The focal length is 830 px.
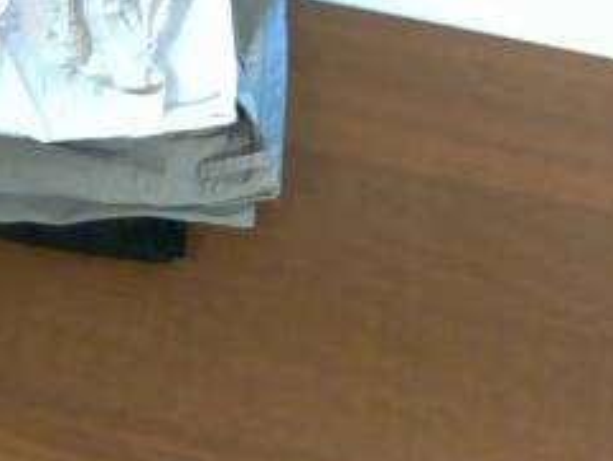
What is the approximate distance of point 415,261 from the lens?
607 millimetres

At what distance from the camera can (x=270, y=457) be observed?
52.2 cm

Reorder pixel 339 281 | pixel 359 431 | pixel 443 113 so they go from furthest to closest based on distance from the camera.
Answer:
pixel 443 113, pixel 339 281, pixel 359 431

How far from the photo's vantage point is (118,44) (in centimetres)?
57.1

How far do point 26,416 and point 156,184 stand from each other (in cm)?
17.5

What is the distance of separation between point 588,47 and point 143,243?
0.409 m

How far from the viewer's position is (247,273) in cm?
58.4

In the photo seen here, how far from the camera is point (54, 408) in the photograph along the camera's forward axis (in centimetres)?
51.5

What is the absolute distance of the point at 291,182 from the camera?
2.057ft

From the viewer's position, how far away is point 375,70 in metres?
0.690

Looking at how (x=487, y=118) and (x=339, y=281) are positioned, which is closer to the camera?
(x=339, y=281)

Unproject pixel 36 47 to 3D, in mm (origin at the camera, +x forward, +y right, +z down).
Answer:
(570, -189, -128)

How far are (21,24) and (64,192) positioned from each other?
13.0cm

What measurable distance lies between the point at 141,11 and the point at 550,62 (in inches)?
13.40

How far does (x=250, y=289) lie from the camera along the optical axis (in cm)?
57.8

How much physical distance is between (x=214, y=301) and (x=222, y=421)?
85 millimetres

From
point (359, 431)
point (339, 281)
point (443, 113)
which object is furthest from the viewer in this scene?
point (443, 113)

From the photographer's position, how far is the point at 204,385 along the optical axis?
1.766ft

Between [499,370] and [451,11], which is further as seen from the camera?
[451,11]

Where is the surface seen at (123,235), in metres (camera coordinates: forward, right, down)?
(0.564, -0.128, 0.004)

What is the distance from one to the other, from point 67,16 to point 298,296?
25.8cm

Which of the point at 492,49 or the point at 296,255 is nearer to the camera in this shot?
the point at 296,255

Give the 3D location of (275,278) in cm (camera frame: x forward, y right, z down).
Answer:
(58.5, -2.3, 3.5)
